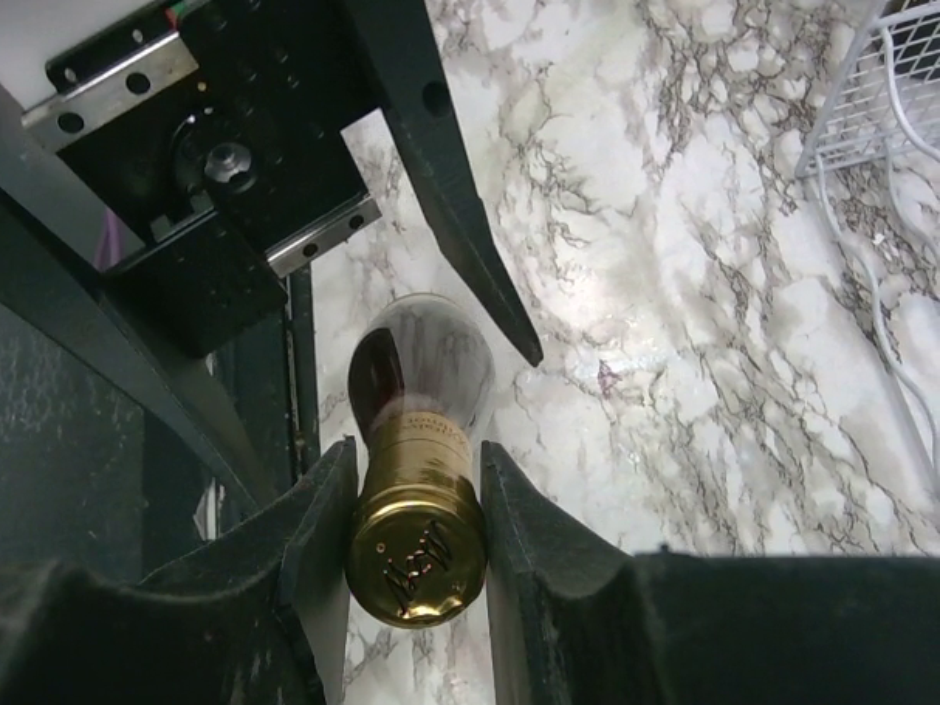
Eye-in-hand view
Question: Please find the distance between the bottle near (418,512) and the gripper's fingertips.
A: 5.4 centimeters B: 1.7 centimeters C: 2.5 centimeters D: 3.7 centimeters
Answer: D

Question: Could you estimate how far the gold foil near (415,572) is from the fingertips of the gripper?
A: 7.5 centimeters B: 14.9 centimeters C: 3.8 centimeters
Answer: C

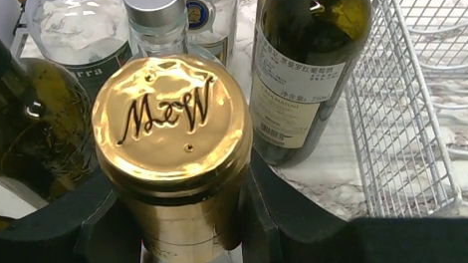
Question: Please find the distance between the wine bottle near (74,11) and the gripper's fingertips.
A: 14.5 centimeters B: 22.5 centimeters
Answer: B

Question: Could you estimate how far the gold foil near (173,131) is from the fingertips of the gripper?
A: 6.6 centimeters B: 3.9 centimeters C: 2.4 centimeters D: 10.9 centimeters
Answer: A

